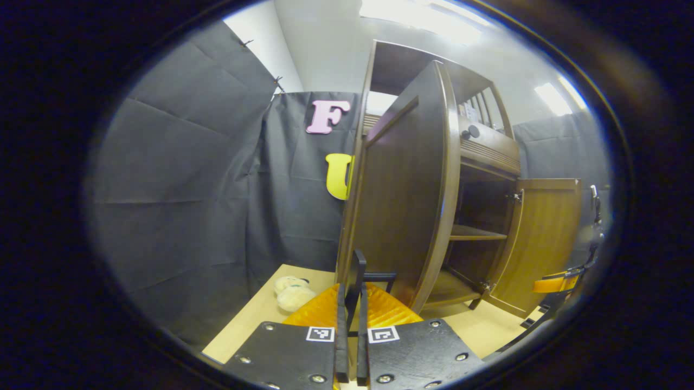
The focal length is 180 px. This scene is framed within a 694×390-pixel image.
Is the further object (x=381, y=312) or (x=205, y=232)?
(x=205, y=232)

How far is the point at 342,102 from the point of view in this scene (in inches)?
44.52

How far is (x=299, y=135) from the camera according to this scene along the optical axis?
1.077 m

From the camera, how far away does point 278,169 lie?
104.4 centimetres

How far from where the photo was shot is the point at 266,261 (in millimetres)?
1005

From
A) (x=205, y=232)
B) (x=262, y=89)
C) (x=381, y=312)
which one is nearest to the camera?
(x=381, y=312)

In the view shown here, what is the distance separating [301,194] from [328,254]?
1.537 ft

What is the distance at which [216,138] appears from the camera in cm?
66.6

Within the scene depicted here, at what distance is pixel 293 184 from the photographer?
105.2 centimetres

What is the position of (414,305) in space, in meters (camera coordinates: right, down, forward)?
(0.056, 0.100, 0.110)

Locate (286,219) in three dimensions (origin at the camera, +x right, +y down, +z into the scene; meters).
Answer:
(-0.381, 0.149, 1.035)

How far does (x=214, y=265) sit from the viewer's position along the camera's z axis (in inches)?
26.03

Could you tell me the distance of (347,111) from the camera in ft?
3.674

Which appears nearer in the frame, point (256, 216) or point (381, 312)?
point (381, 312)

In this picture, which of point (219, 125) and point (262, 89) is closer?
point (219, 125)

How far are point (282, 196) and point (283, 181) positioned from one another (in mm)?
106

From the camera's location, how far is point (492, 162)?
0.355 metres

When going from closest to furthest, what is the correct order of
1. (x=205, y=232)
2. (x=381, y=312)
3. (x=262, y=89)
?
(x=381, y=312) → (x=205, y=232) → (x=262, y=89)

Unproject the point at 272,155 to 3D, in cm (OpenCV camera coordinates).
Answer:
(-48.6, -32.3, 104.0)

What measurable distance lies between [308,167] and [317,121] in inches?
15.91

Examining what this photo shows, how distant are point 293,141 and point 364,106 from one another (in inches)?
33.24

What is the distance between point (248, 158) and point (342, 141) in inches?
24.98

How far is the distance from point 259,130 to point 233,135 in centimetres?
29.9
